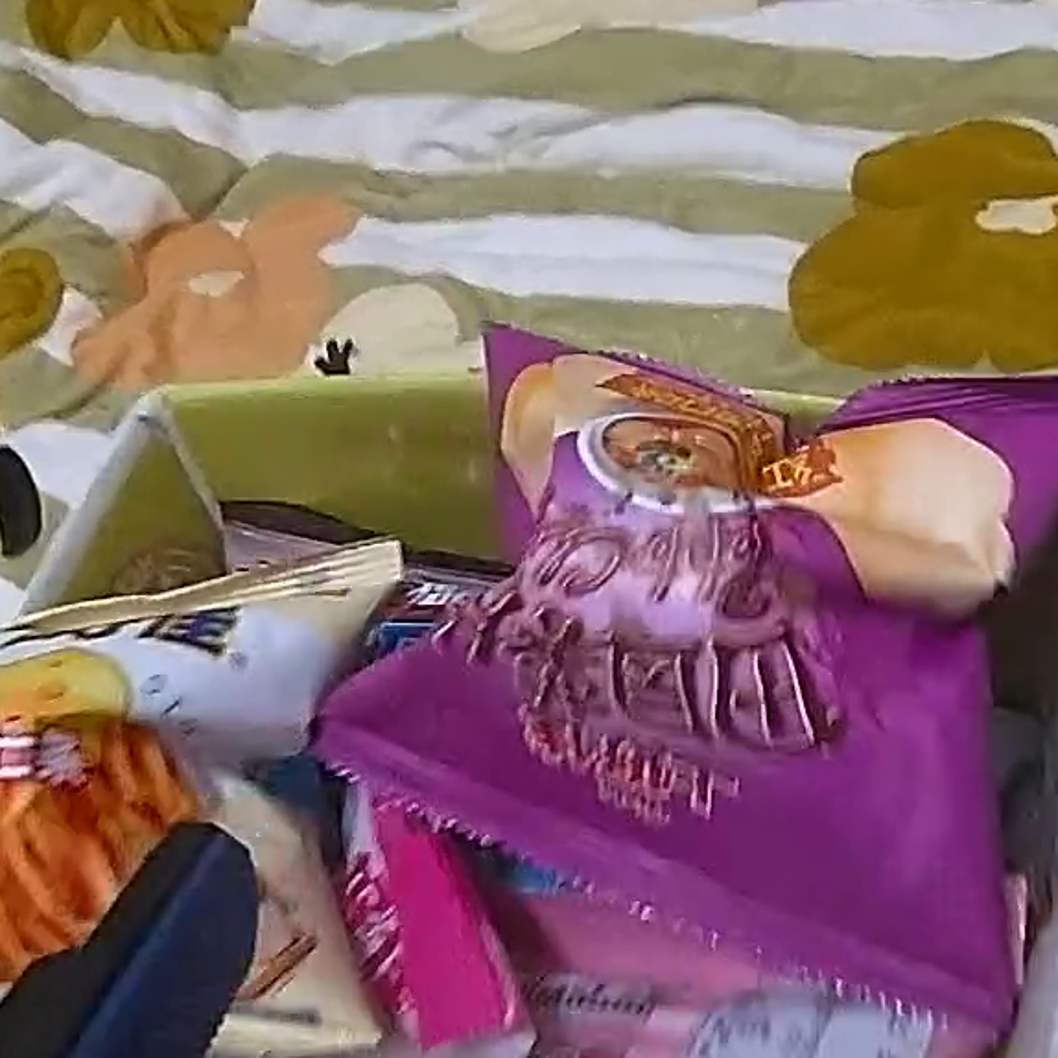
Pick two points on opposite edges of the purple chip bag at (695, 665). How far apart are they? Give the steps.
Real span ≈ 9.4 cm
Opposite edges: (658, 915), (736, 394)
Span in pixels = sqrt((736 - 658)^2 + (915 - 394)^2) = 527 px
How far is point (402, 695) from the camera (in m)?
0.21
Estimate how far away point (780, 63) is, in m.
0.75
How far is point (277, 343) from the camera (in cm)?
77.1
